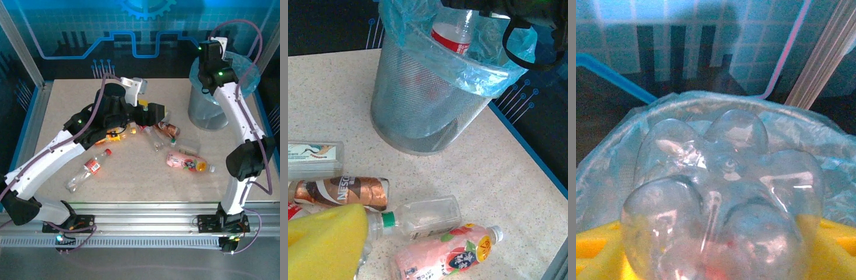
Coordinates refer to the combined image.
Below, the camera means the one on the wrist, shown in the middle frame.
[request] Is the red label at pixel (448, 41) sitting left or right of the fingertips?
[reply] left
[request] Depth of the pink bottle at pixel (445, 255) from the viewer? Use millimeters. Roughly is fine. Digits only.
[reply] 388
[request] To grab the brown bottle at pixel (341, 192), do I steer left or right?
[reply] left
[request] If I wanted my jaws lined up with the pink bottle at pixel (445, 255), how far would I slide sideways? Use millimeters. Roughly is fine. Digits only. Positive means right.
[reply] -34
[request] Please estimate how far the brown bottle at pixel (341, 192) lies ahead of the gripper tips along its pointing axis. Use millimeters. Roughly is fine. Digits only.
[reply] 220
